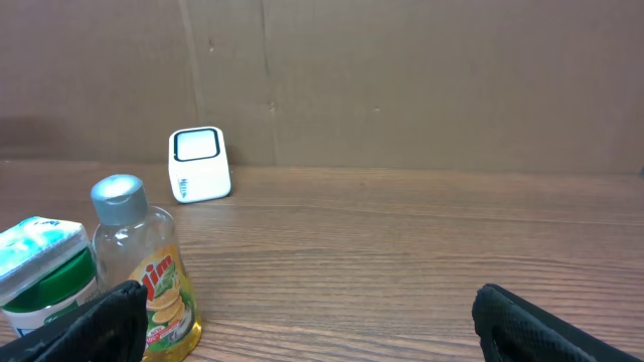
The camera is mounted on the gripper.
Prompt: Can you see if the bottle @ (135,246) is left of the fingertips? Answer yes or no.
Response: yes

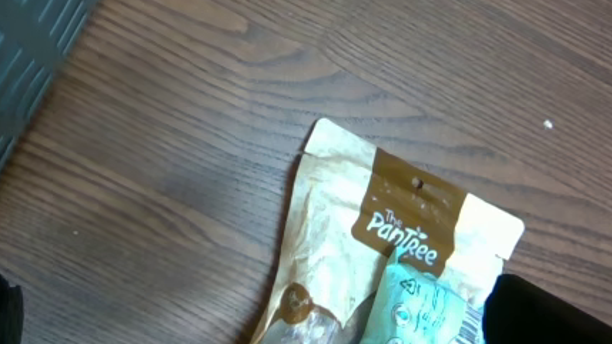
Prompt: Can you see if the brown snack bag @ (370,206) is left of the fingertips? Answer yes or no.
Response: no

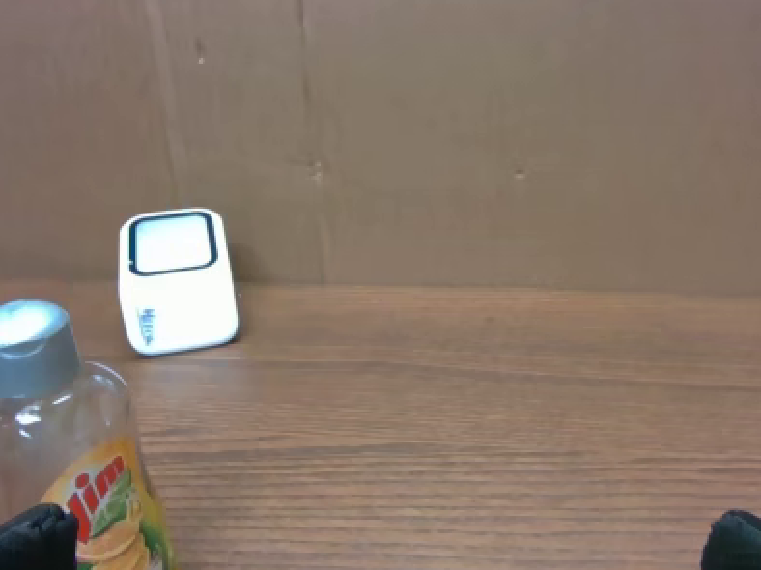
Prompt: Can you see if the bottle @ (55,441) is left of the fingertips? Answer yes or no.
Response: yes

